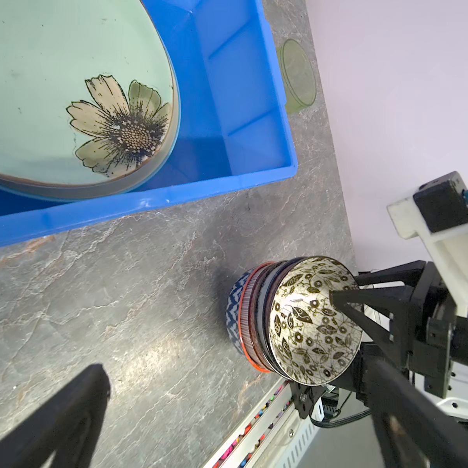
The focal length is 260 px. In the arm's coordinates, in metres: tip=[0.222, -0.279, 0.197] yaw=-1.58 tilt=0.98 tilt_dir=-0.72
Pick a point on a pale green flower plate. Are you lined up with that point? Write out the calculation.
Pale green flower plate: pixel (31, 91)
Going straight down, the gripper lands at: (75, 332)
Gap right in the picture ≈ -0.057 m
Gap up in the picture ≈ 0.158 m
Picture right, in the arm's axes = (cos(yaw), sin(yaw)) = (cos(-1.58), sin(-1.58)) = (-0.009, -1.000)
Picture up, in the arm's axes = (-sin(yaw), cos(yaw)) = (1.000, -0.009)
Move = gap right × picture right + gap up × picture up = -0.057 × (-0.009, -1.000) + 0.158 × (1.000, -0.009) = (0.159, 0.056) m
Goal = tip + move = (0.222, -0.279) + (0.159, 0.056) = (0.381, -0.223) m
Length of the move = √(0.159² + 0.056²) = 0.169 m
Lined up (within 0.02 m)? 0.169 ≥ 0.02, so no
